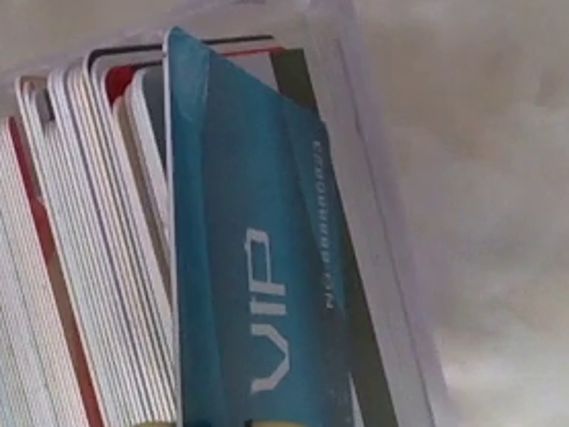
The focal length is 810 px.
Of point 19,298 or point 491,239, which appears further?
point 491,239

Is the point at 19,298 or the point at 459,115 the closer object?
the point at 19,298

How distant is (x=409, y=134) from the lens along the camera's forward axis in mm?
172

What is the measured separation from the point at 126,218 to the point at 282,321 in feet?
0.091

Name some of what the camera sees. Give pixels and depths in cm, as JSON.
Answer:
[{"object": "box", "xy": [376, 171], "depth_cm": 17.6}]

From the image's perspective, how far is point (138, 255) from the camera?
121mm

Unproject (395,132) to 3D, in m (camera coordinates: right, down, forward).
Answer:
(0.023, -0.017, 0.173)

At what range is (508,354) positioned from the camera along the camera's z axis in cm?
17.5

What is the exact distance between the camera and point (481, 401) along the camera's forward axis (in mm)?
179

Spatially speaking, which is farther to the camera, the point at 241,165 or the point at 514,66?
the point at 514,66

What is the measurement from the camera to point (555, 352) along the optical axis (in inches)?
6.77

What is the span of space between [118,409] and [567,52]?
0.107 meters

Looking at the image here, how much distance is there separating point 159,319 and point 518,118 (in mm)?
86

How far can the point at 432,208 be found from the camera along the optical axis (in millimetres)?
174

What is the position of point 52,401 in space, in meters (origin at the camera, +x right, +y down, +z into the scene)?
(-0.042, 0.034, 0.145)

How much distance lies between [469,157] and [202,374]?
95 mm

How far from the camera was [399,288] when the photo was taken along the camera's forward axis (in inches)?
7.05

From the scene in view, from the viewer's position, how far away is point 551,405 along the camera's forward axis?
17.4 cm
